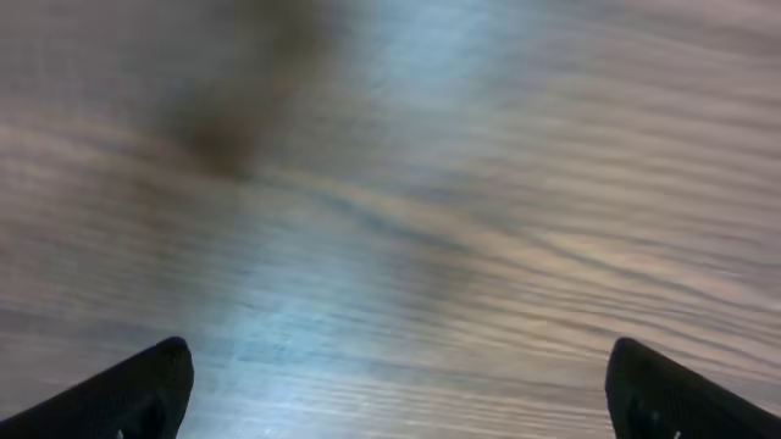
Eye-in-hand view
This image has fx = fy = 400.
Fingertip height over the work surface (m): 0.059
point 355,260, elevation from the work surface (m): 0.000
